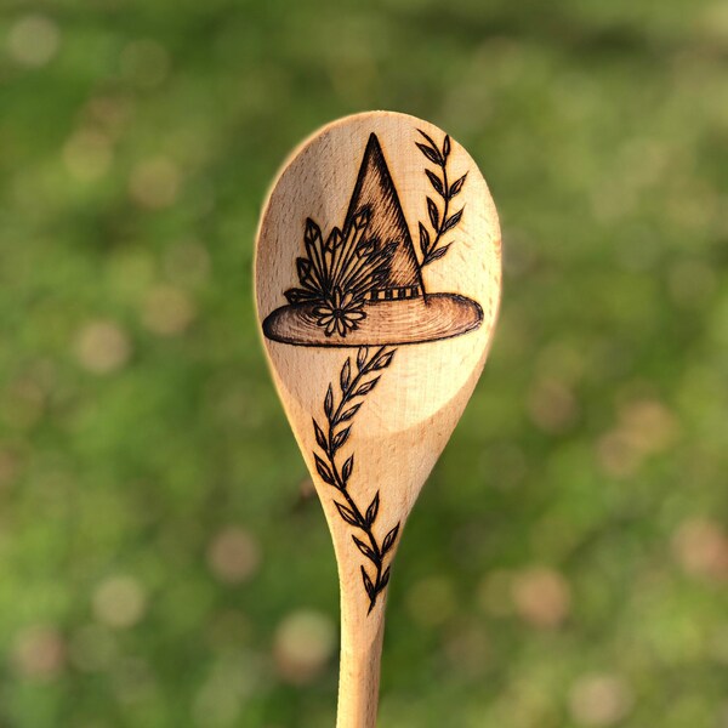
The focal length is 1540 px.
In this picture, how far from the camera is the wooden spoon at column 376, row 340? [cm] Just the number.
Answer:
37.8
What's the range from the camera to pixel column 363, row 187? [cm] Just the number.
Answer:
37.3
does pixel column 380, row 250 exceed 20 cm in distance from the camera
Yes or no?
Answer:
yes
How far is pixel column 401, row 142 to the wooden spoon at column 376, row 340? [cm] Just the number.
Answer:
4.9
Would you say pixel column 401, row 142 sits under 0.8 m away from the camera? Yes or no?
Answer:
yes
